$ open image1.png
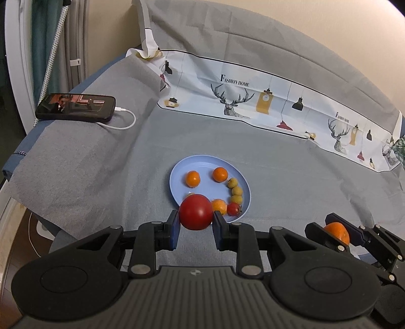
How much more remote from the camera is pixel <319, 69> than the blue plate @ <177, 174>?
Approximately 17.9 cm.
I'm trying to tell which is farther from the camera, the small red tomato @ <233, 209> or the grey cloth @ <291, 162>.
The grey cloth.
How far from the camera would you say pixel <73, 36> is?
Approximately 52.2 cm.
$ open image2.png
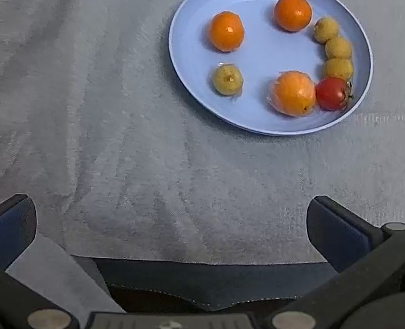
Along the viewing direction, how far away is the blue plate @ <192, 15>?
Approximately 39.2 cm.
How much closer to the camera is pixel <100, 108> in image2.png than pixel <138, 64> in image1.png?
6.7 cm.
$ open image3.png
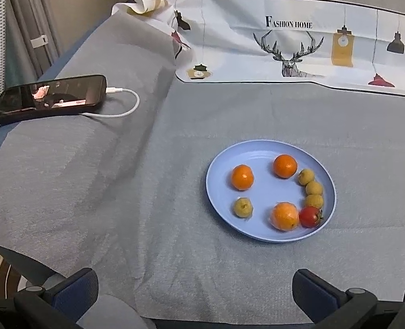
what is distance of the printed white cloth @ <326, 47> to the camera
Approximately 70.7 cm.
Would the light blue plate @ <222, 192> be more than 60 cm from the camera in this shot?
Nope.
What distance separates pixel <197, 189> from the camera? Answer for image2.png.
Approximately 33.8 cm.
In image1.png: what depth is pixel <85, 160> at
Approximately 25.2 cm.
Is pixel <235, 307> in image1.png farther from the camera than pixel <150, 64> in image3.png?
Nope.
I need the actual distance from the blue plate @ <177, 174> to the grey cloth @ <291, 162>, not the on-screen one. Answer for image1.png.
Approximately 40.9 cm.
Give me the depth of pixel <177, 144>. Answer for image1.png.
Approximately 52.6 cm.
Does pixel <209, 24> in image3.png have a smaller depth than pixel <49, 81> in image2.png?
Nope.
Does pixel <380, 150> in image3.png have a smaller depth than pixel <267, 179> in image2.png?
Nope.
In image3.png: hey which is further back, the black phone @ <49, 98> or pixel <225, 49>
Pixel <225, 49>.
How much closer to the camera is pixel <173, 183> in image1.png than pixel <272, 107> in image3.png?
18.4 cm.
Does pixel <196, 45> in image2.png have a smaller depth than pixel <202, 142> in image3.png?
Yep.
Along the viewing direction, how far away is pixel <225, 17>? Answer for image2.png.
Approximately 36.9 cm.
